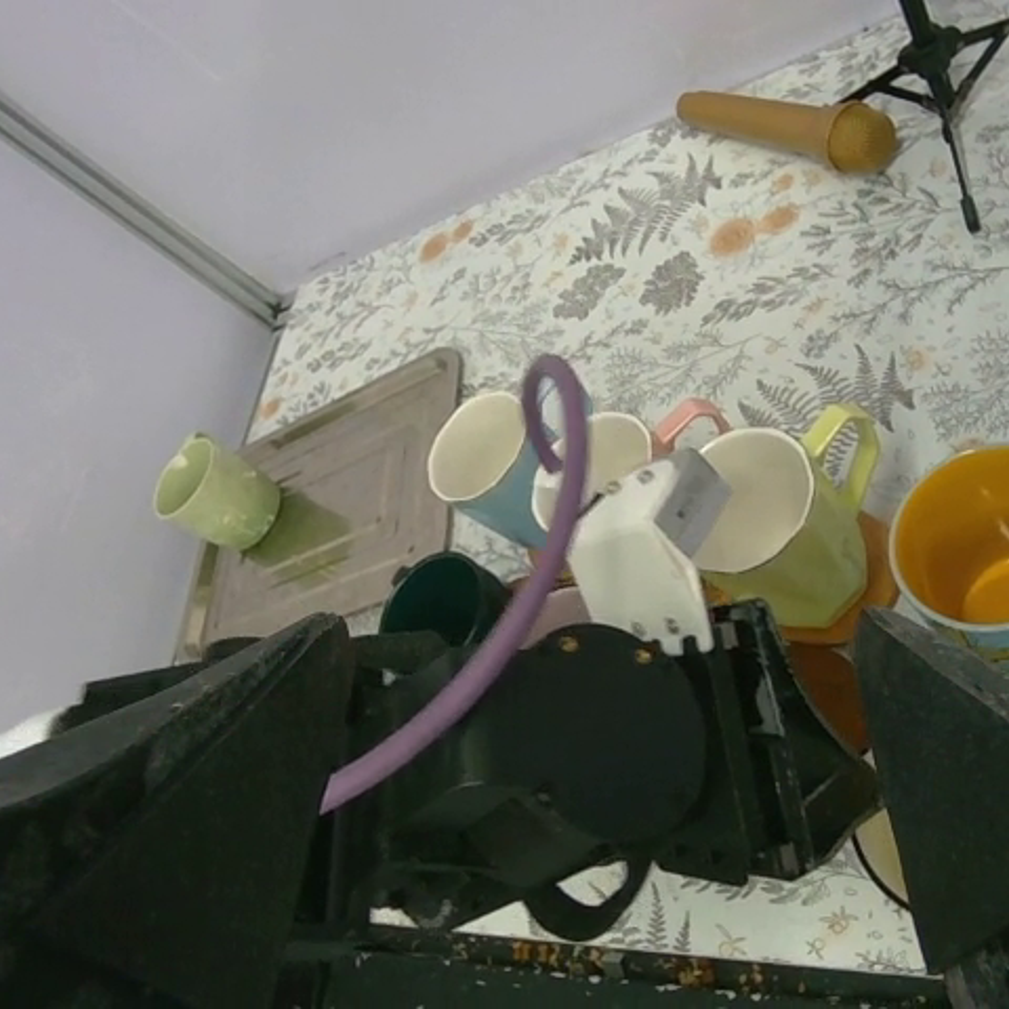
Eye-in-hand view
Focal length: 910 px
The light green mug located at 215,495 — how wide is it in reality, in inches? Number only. 3.3
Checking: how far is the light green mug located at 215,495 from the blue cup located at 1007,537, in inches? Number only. 27.5
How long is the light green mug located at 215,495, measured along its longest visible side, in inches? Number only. 4.8
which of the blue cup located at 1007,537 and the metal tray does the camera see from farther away metal tray
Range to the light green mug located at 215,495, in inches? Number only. 33.6
